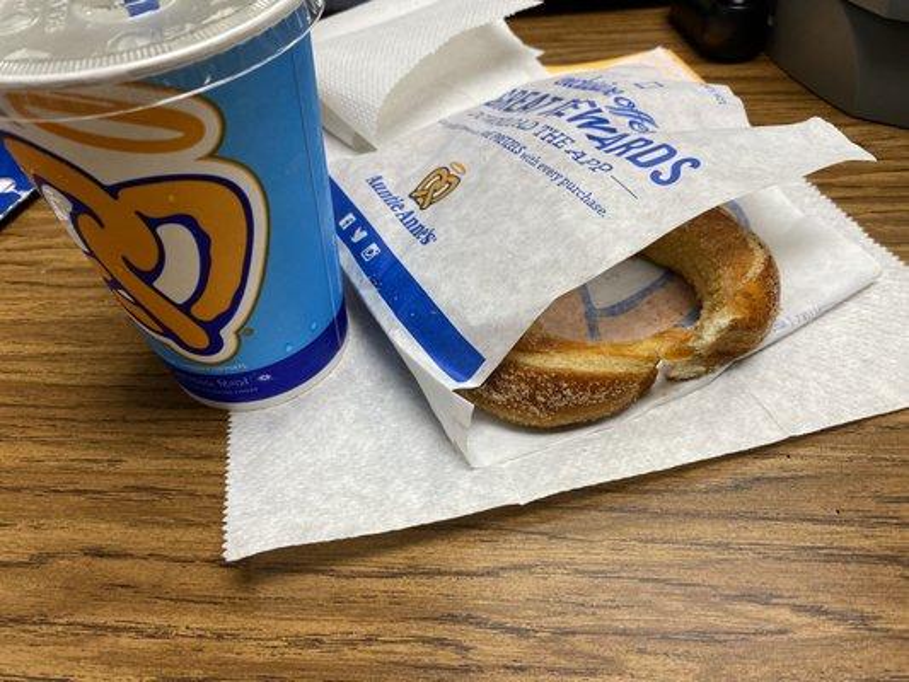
Distance, the white napkin seen at (428,479) to the soft pretzel seen at (635,365) (millimetres)? about 88 millimeters
The white napkin seen at (428,479) is less than 690 millimeters from camera, true? yep
i need the depth for the soft pretzel seen at (635,365)
(in millimetres) about 470 millimeters
If you measured straight from the spot at (790,224) to the spot at (514,427) with a ruler, what would you get (millimetres)? about 158 millimeters
